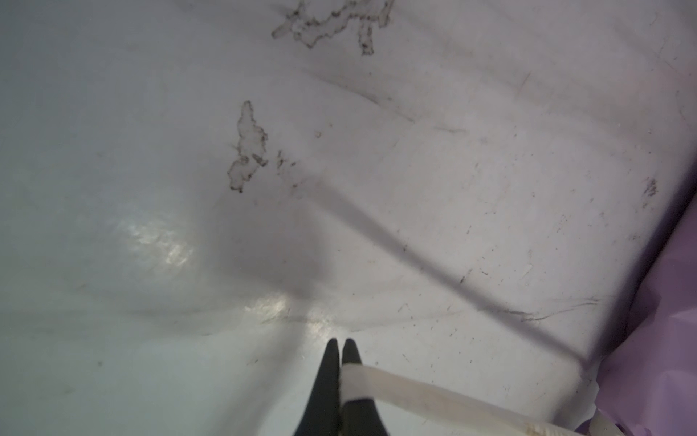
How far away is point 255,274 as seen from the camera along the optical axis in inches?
3.88

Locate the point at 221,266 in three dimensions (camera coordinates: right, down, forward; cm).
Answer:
(-4.5, 1.8, 9.3)

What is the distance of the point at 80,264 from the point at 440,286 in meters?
0.150

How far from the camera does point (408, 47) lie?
93 mm

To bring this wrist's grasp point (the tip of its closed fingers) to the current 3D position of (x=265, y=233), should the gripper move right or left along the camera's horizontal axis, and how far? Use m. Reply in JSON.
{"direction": "left", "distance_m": 0.029}

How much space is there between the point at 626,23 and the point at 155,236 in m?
0.234

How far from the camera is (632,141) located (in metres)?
0.156

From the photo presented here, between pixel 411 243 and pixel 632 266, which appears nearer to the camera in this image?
pixel 411 243

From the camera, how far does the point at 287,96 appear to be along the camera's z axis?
84 millimetres

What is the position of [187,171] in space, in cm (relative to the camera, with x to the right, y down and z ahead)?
(-5.1, -1.3, 8.0)

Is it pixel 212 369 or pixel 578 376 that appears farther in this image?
pixel 578 376

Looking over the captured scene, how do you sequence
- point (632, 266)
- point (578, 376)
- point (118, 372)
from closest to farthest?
point (118, 372) → point (632, 266) → point (578, 376)

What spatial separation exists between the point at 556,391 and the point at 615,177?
195 millimetres

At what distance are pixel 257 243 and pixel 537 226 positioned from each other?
0.161 m

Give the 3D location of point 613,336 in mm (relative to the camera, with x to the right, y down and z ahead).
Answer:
(266, 111, 240)

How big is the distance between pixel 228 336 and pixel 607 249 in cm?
26.3

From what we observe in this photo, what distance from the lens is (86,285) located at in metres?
0.080

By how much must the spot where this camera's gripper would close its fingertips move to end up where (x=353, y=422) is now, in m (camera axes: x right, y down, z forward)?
(0.004, -0.004, -0.035)

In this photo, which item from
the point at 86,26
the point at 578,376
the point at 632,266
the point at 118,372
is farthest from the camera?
the point at 578,376

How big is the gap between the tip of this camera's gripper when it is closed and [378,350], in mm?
49

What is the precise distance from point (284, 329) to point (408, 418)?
0.121 meters

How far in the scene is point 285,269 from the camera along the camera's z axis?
0.102 meters

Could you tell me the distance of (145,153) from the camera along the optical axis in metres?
0.075

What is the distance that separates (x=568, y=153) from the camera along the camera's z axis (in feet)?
0.456

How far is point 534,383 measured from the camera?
0.212 meters

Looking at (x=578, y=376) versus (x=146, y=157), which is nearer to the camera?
(x=146, y=157)

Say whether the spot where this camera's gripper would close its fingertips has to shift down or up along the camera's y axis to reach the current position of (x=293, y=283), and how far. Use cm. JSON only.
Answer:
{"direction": "up", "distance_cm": 2.4}
